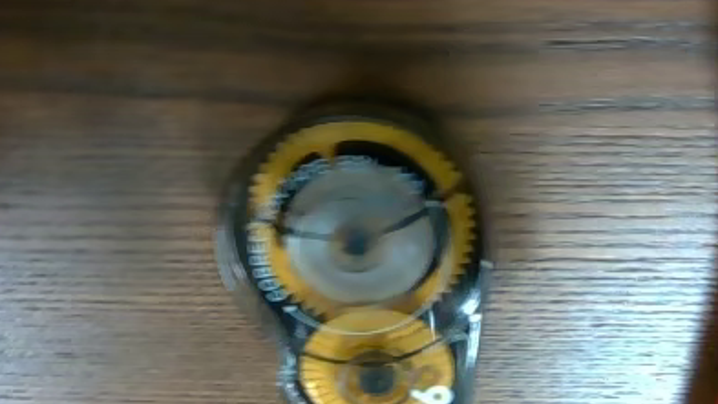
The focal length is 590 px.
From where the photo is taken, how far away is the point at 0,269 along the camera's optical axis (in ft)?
0.42

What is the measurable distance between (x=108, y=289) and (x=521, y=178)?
0.09 m

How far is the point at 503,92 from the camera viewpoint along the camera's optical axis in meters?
0.10

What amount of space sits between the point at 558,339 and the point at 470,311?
0.086 ft

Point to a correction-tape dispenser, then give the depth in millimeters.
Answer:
[359, 322], 109 millimeters

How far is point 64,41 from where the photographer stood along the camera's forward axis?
10.9 centimetres

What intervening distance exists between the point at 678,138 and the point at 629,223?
1.8 centimetres

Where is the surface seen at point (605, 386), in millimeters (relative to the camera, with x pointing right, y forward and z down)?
(54, 122, 40)

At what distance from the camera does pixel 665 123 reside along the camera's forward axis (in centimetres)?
10.3

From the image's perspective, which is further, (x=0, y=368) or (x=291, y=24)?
(x=0, y=368)

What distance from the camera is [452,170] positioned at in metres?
0.10

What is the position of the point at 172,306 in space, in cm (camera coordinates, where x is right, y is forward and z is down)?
(-3.8, 12.6, 2.2)

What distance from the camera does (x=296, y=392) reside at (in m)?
0.12

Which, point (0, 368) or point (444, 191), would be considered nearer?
point (444, 191)

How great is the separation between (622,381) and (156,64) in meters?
0.11

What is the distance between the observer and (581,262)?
113 mm

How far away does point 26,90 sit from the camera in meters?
0.11
